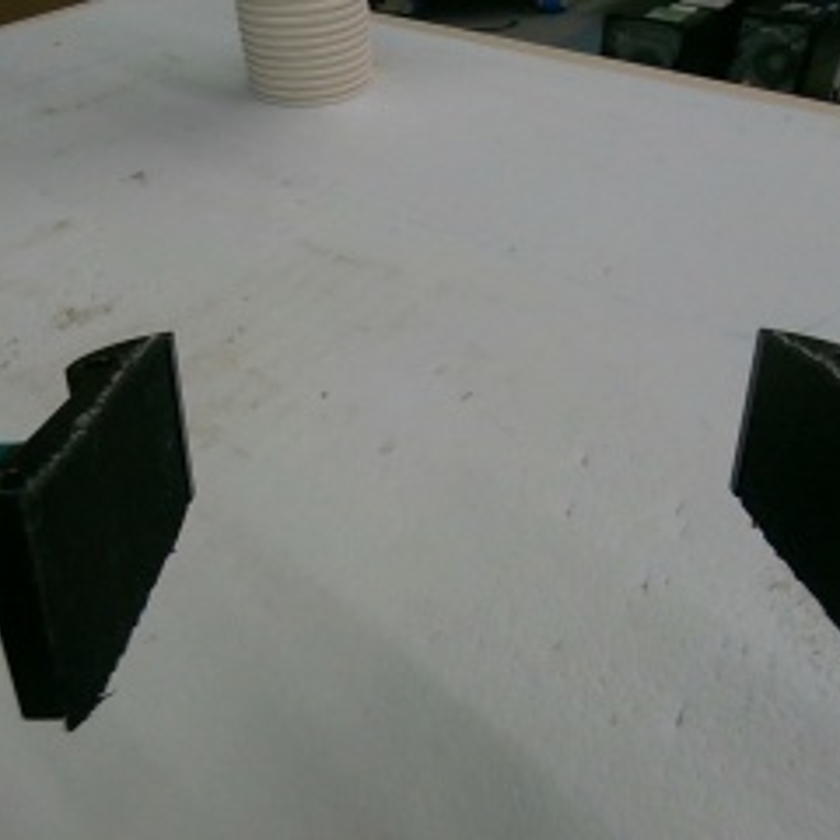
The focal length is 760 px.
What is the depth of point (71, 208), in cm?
34.0
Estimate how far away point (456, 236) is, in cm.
30.4
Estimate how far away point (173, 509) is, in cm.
10.9
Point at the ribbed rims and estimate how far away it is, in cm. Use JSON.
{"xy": [306, 54], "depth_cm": 39.7}
